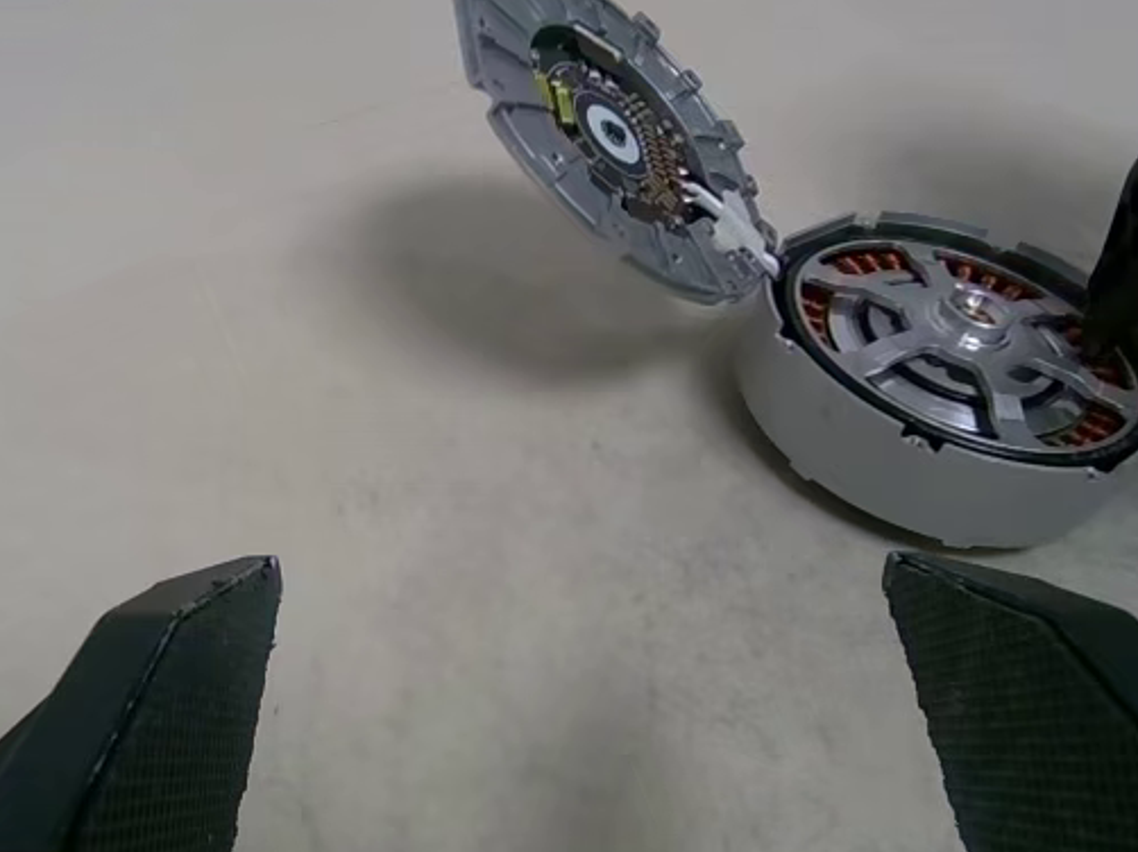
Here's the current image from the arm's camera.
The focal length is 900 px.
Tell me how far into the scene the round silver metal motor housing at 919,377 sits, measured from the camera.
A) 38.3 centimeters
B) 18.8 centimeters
B
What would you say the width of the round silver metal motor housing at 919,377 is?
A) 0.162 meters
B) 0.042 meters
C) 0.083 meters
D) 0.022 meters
C
